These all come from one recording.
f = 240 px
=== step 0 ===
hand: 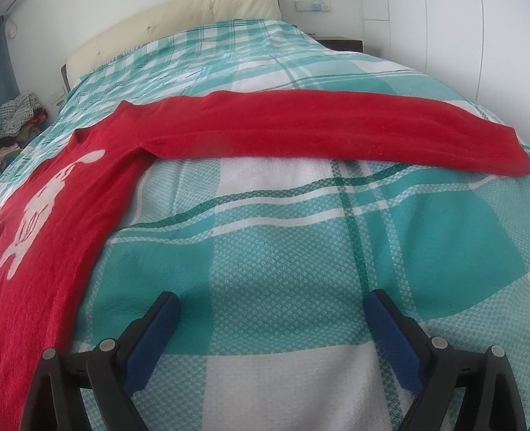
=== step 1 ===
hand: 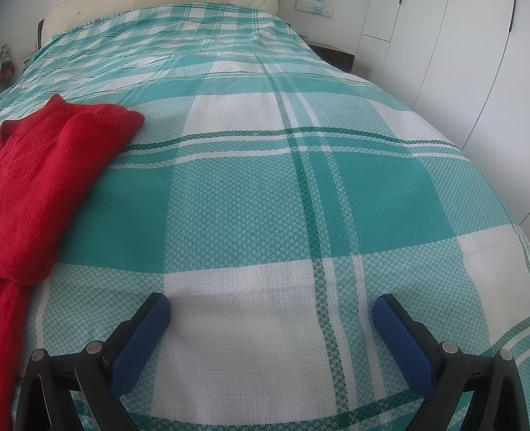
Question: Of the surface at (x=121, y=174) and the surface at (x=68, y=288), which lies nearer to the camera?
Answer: The surface at (x=68, y=288)

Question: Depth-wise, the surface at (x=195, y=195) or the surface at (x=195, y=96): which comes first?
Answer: The surface at (x=195, y=195)

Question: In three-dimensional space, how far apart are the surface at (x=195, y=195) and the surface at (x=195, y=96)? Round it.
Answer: 5 inches

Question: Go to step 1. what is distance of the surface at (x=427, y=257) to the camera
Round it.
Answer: 4 inches

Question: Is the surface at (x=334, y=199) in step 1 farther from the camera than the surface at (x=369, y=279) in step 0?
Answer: Yes

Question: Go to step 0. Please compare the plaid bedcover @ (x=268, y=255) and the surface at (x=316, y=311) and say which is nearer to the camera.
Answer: The surface at (x=316, y=311)

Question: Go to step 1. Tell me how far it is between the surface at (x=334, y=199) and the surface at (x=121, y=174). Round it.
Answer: 5 inches

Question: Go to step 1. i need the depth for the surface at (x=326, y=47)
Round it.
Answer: 44 inches

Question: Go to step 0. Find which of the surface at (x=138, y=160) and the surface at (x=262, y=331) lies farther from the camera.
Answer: The surface at (x=138, y=160)

